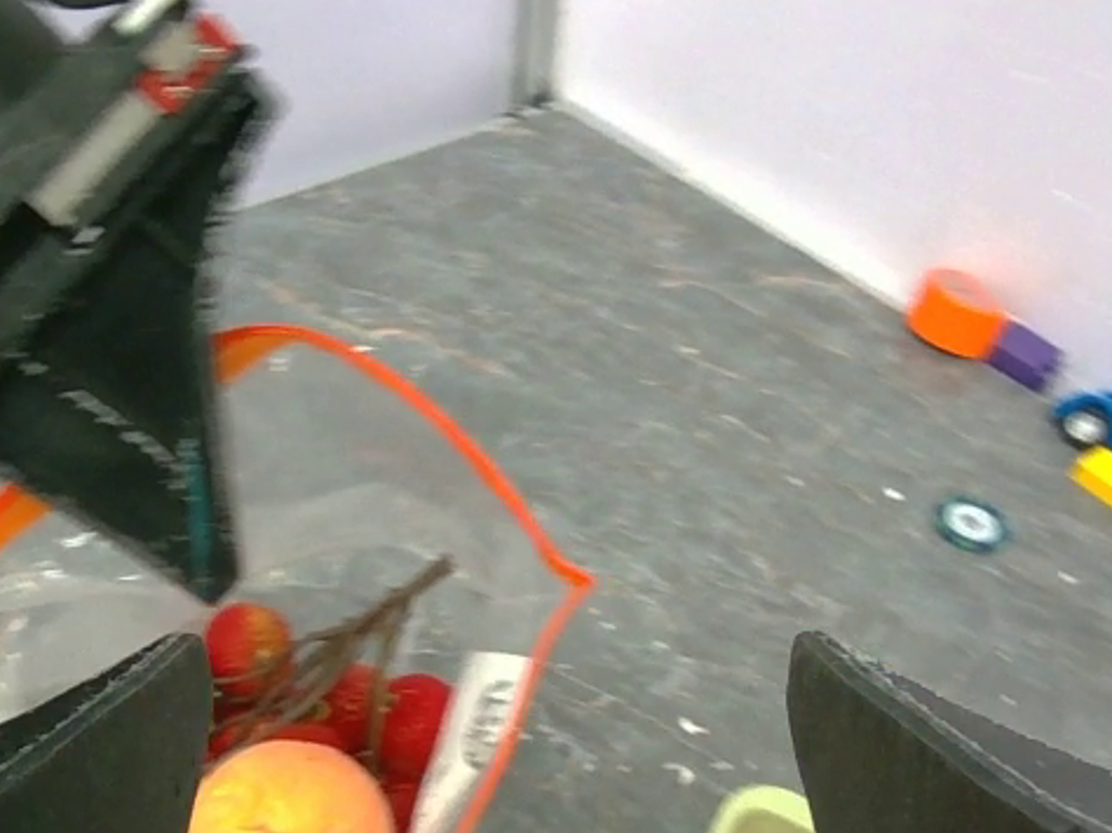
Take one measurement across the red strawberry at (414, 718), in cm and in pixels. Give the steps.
True size ≈ 3.7 cm
Edges: (404, 777), (422, 673)
Apparent size = √((422 - 404)² + (777 - 673)²) = 106 px
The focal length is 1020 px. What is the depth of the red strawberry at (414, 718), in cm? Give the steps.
Depth = focal length × true size / apparent size = 1020 × 3.7 / 106 = 35.6 cm
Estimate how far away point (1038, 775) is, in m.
0.090
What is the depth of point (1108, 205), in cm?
58.3
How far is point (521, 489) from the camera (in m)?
0.551
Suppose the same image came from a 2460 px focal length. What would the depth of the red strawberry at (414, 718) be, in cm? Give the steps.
Depth = focal length × true size / apparent size = 2460 × 3.7 / 106 = 85.9 cm
